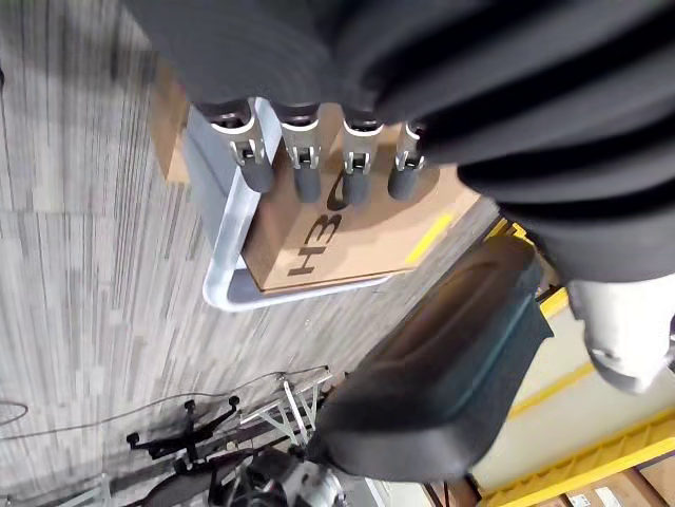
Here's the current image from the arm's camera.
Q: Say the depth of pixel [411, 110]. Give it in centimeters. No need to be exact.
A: ~6 centimeters
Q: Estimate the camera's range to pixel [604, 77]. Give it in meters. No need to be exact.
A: ~0.05 meters
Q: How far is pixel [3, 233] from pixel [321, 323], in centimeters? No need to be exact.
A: ~132 centimeters
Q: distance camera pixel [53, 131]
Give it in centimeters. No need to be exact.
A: ~63 centimeters
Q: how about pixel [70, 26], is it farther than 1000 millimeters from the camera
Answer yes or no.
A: no
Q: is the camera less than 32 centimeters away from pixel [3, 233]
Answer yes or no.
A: no
